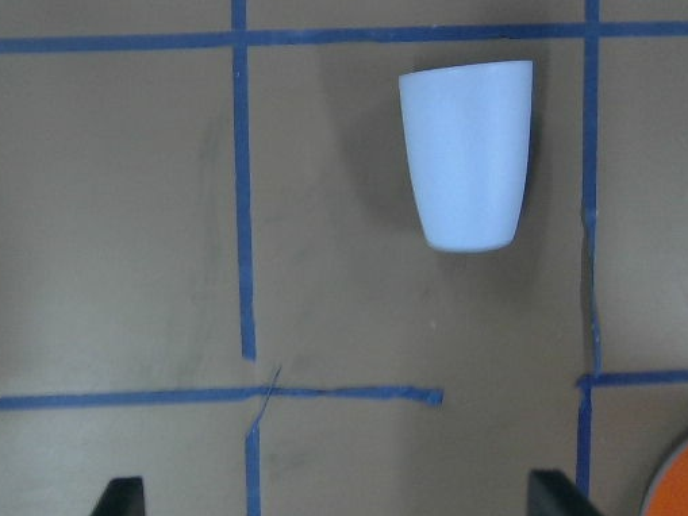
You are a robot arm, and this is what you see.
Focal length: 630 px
The cup sits on which side of the fingers, left or right? Answer in a sentence.
Answer:
To reach the cup, the hand has to go right.
Up-down offset from the TCP line to the cup, per the wrist camera? Answer in a sentence.
Answer:
Looking through the wrist camera, the vertical separation between the gripper's forward line and the cup is 12.1 cm up.
How far forward until the jaws are level with the cup? Answer in a sentence.
Answer:
The forward distance from the fingertips along the gripper's pointing direction to the cup is 21.2 cm.
